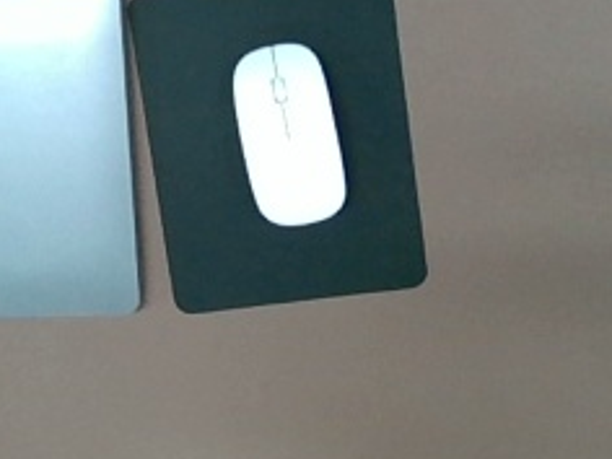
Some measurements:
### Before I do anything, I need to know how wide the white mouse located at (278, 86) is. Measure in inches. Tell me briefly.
About 2.2 inches.

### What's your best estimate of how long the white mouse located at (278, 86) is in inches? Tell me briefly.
Roughly 4.4 inches.

